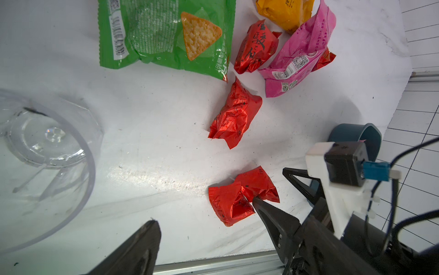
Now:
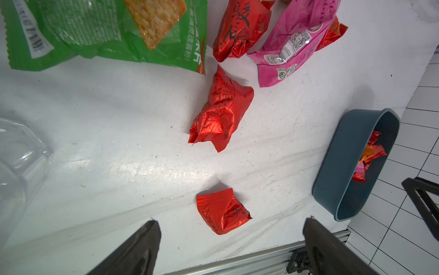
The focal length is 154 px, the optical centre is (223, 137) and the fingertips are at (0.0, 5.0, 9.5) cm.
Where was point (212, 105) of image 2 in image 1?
[230, 107]
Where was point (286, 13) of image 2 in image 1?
[289, 41]
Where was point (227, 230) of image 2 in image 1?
[235, 220]
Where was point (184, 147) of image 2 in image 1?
[203, 141]
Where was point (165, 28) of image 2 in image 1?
[205, 46]
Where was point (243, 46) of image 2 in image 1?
[256, 64]
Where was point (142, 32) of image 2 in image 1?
[186, 47]
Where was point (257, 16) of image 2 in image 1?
[270, 42]
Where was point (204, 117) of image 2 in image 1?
[224, 116]
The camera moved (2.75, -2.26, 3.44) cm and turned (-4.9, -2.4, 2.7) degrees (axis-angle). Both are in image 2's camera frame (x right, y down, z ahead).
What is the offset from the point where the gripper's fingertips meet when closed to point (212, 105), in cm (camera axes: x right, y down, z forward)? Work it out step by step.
Same point in image 1: (230, 107)
Lens distortion: small
With the camera's turn undone = (230, 107) rotated by (4.9, 2.4, -2.7) degrees = (235, 93)
Disparity in x = 235 - 212 = 23 px
Pixels from centre = 235 - 223 = 12 px
Depth = (focal length * move right - pixels from centre * move ahead) / disparity = (154 * 2.75 - 12 * 3.44) / 23 = (423.5 - 41.28) / 23 = 382.22 / 23 = 16.6 cm
Right of the camera ≈ -1.3 cm
Down from the camera ≈ -3.2 cm
Offset = (right, down, depth) - fingertips = (-1.3, -3.2, 16.6) - (0.0, 5.0, 9.5) = (-1.3, -8.2, 7.1) cm
Between the fingers? no
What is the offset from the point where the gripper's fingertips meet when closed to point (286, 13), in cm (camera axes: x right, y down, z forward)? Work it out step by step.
Same point in image 1: (289, 41)
Lens distortion: small
With the camera's turn undone = (289, 41) rotated by (4.9, 2.4, -2.7) degrees = (296, 16)
Disparity in x = 296 - 286 = 10 px
Pixels from centre = 296 - 223 = 73 px
Depth = (focal length * move right - pixels from centre * move ahead) / disparity = (154 * 2.75 - 73 * 3.44) / 10 = (423.5 - 251.12) / 10 = 172.38 / 10 = 17.2 cm
Right of the camera ≈ 7.0 cm
Down from the camera ≈ -13.0 cm
Offset = (right, down, depth) - fingertips = (7.0, -13.0, 17.2) - (0.0, 5.0, 9.5) = (7.0, -18.0, 7.7) cm
Between the fingers? no
